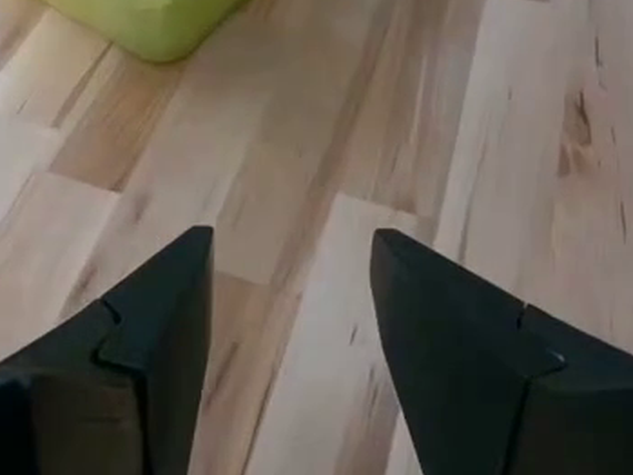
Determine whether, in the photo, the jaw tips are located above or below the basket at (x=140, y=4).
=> Below
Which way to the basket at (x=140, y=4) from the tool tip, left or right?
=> Left
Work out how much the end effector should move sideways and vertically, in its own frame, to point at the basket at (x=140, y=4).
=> 57 mm left; 31 mm up
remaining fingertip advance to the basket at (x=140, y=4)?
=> 161 mm
